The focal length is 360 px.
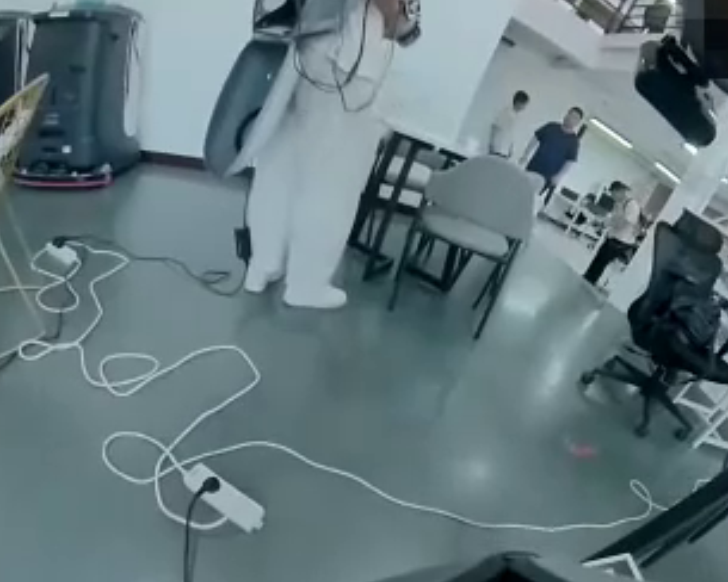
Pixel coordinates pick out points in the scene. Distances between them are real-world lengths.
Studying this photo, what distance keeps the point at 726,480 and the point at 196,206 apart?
2.50 m

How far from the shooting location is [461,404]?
1184 mm

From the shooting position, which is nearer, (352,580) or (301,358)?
(352,580)

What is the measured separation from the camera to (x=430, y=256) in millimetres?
2311

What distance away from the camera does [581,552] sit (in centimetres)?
67.5

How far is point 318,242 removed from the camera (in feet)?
4.59

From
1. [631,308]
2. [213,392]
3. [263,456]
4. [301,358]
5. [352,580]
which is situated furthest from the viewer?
[631,308]

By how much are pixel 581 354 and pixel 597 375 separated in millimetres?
192

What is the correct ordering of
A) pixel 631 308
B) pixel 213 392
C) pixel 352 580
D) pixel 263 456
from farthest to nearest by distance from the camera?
pixel 631 308
pixel 213 392
pixel 263 456
pixel 352 580

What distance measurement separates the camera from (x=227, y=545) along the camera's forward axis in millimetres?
654

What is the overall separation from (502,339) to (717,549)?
4.401 ft

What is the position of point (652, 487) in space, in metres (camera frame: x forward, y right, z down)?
(0.910, 1.046, 0.715)

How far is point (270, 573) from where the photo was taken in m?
0.61

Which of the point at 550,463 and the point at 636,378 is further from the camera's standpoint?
the point at 636,378

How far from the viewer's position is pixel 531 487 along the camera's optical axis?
0.88 m

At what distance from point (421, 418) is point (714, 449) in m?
1.73

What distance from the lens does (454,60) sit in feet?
8.36

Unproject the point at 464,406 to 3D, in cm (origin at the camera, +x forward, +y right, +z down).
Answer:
(117.0, 33.1, 39.5)

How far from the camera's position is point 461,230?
1473mm

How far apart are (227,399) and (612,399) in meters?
1.65

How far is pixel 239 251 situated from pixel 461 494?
1.17m

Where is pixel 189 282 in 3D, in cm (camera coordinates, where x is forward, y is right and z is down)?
(148.8, -68.2, -5.1)

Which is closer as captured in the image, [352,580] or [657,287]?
[352,580]
